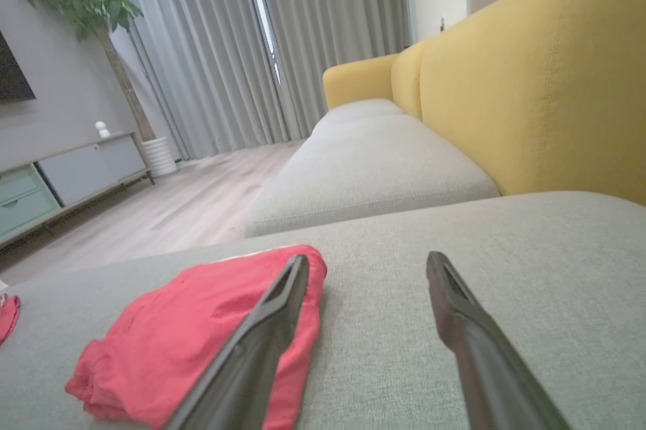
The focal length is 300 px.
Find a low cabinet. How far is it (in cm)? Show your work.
Position in the image: (58, 174)
Opposite edges: (41, 158), (65, 212)
Size in pixels = √((65 − 41)² + (212 − 158)²) = 59 px
Real size ≈ 36.1 cm
Distance from the camera = focal length × real size ÷ size in pixels = 300 × 36.1 ÷ 59 = 183.6 cm
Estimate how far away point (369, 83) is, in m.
2.521
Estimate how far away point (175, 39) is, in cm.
307.3
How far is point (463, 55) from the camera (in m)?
0.784
